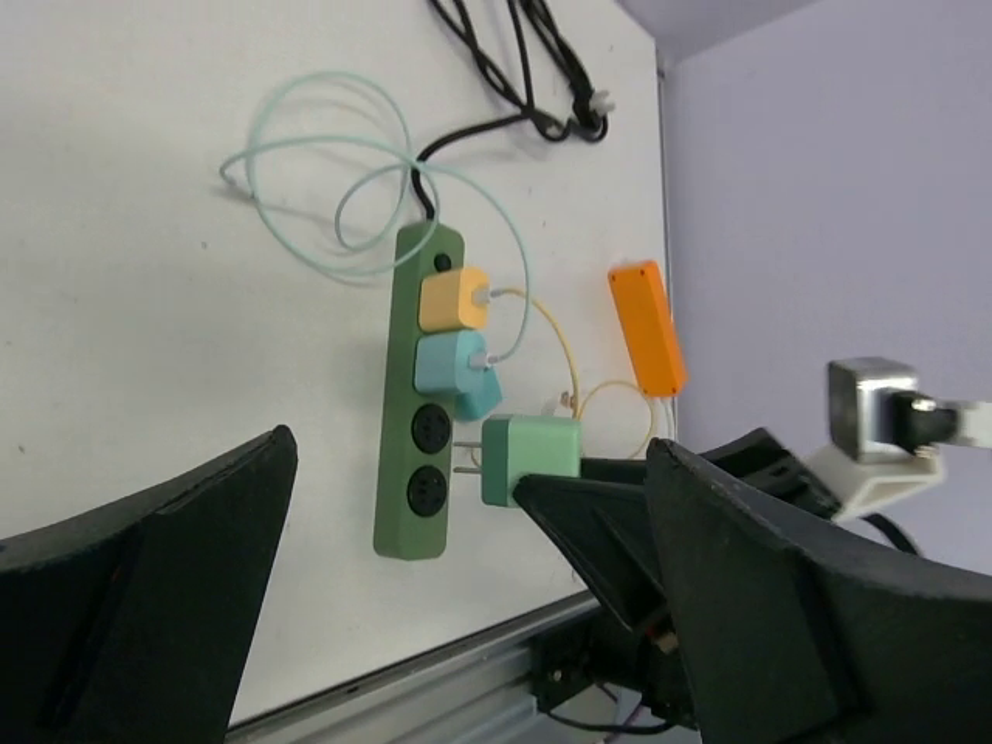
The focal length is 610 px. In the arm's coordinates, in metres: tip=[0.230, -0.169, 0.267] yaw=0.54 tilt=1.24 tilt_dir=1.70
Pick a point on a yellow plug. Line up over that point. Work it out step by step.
Yellow plug: pixel (453, 295)
Where the gripper would land: (111, 459)
Error right in the image ≈ 0.173 m
Error up in the image ≈ 0.115 m
Image right, in the arm's axes = (cos(yaw), sin(yaw)) = (cos(0.54), sin(0.54)) = (0.858, 0.514)
Image up, in the arm's axes = (-sin(yaw), cos(yaw)) = (-0.514, 0.858)
Move = error right * image right + error up * image up = 0.173 * (0.858, 0.514) + 0.115 * (-0.514, 0.858) = (0.089, 0.188) m
Target = tip + move = (0.230, -0.169) + (0.089, 0.188) = (0.319, 0.019) m
Length of the move = sqrt(0.089^2 + 0.188^2) = 0.208 m
Lined up to begin with (within 0.02 m)? 0.208 >= 0.02, so no
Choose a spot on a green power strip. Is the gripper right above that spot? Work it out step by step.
Green power strip: pixel (414, 448)
Where the gripper would land: (111, 459)
Error right in the image ≈ 0.182 m
Error up in the image ≈ 0.014 m
Image right, in the arm's axes = (cos(yaw), sin(yaw)) = (cos(0.54), sin(0.54)) = (0.858, 0.514)
Image up, in the arm's axes = (-sin(yaw), cos(yaw)) = (-0.514, 0.858)
Move = error right * image right + error up * image up = 0.182 * (0.858, 0.514) + 0.014 * (-0.514, 0.858) = (0.149, 0.106) m
Target = tip + move = (0.230, -0.169) + (0.149, 0.106) = (0.379, -0.063) m
Length of the move = sqrt(0.149^2 + 0.106^2) = 0.183 m
Lined up (within 0.02 m)? 0.183 >= 0.02, so no
